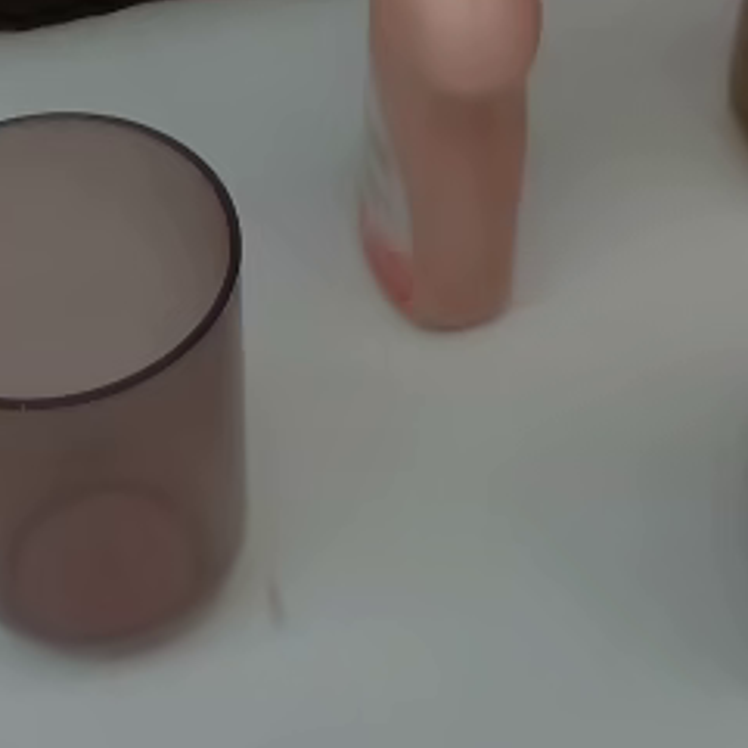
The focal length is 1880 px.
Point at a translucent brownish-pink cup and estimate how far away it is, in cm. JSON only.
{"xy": [48, 262], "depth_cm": 38.2}
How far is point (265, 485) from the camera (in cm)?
43.5
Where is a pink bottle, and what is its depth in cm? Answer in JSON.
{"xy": [457, 1], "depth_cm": 37.5}
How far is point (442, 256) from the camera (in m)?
0.43
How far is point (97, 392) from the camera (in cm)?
32.0
